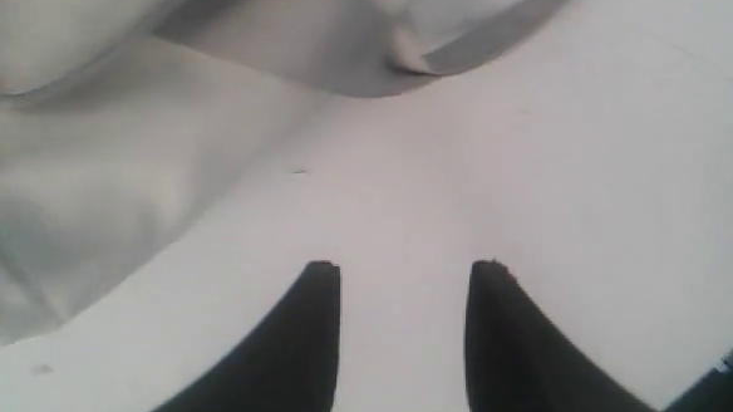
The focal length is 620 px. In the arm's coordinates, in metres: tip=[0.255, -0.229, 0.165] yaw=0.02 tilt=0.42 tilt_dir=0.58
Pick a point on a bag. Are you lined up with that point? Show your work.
Bag: pixel (114, 163)
Spot straight below the gripper: (276, 162)
Error right in the image ≈ -0.058 m
Error up in the image ≈ 0.011 m
Image right, in the arm's axes = (cos(yaw), sin(yaw)) = (cos(0.02), sin(0.02)) = (1.000, 0.020)
Image up, in the arm's axes = (-sin(yaw), cos(yaw)) = (-0.020, 1.000)
Move = error right × image right + error up × image up = -0.058 × (1.000, 0.020) + 0.011 × (-0.020, 1.000) = (-0.058, 0.010) m
New position = tip + move = (0.255, -0.229) + (-0.058, 0.010) = (0.197, -0.219) m
Distance to move = √((-0.058)² + 0.010²) = 0.059 m
Lined up (within 0.02 m)? 0.059 ≥ 0.02, so no
